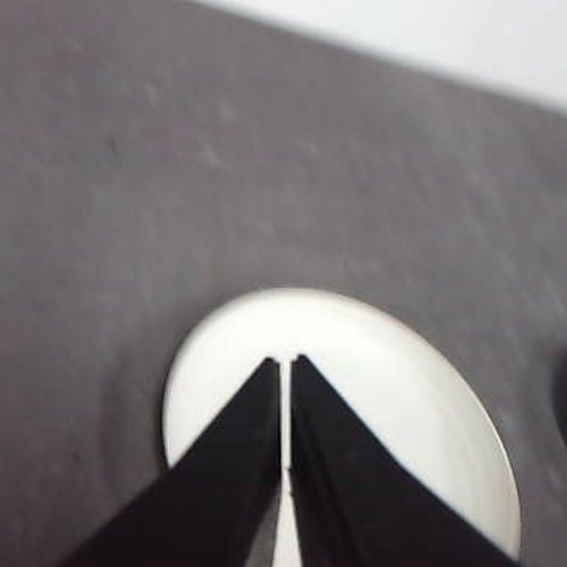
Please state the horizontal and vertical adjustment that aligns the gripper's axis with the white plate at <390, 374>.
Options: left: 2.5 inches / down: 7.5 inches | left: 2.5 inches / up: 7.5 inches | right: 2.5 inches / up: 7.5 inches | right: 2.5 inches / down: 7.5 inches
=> right: 2.5 inches / down: 7.5 inches
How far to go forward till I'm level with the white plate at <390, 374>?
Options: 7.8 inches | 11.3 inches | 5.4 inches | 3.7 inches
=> 11.3 inches
